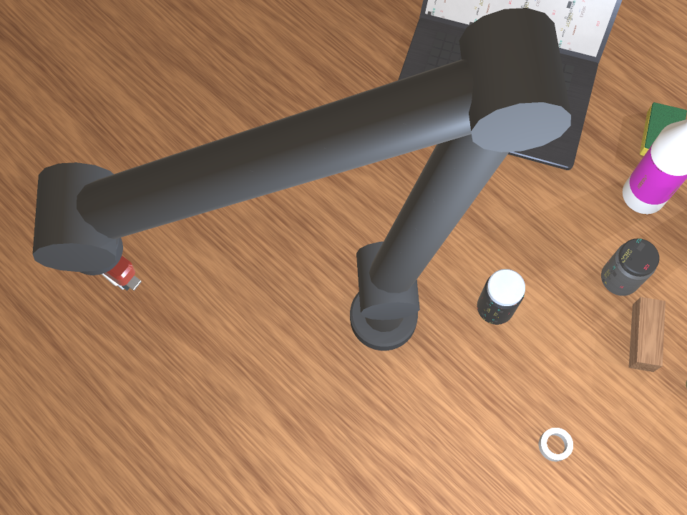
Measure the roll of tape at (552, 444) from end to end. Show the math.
Physical size ≈ 5.2 cm
Opposite edges: (539, 444), (572, 444)
Size in the image = 572 - 539 = 33 px
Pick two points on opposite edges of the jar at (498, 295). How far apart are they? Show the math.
Physical size ≈ 5.9 cm
Opposite edges: (484, 288), (518, 305)
Size in the image = √((518 - 484)² + (305 - 288)²) = 38 px
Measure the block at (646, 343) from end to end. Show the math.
Physical size ≈ 11.6 cm
Opposite edges: (645, 369), (649, 298)
Size in the image = √((649 - 645)² + (369 - 298)²) = 71 px
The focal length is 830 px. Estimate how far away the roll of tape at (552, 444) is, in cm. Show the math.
Depth = focal length · physical size / size in the image = 830 · 5.2 / 33 = 130.8 cm
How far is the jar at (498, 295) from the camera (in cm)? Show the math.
Depth = focal length · physical size / size in the image = 830 · 5.9 / 38 = 128.9 cm
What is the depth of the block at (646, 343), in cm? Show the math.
Depth = focal length · physical size / size in the image = 830 · 11.6 / 71 = 135.6 cm
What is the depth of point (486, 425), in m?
1.320
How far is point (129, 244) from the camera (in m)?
1.437
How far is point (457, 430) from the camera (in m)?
1.317
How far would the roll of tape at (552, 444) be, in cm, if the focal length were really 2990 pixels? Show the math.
Depth = focal length · physical size / size in the image = 2990 · 5.2 / 33 = 471.2 cm
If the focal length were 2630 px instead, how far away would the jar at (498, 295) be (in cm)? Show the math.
Depth = focal length · physical size / size in the image = 2630 · 5.9 / 38 = 408.3 cm
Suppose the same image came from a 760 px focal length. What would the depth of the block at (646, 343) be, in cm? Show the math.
Depth = focal length · physical size / size in the image = 760 · 11.6 / 71 = 124.2 cm
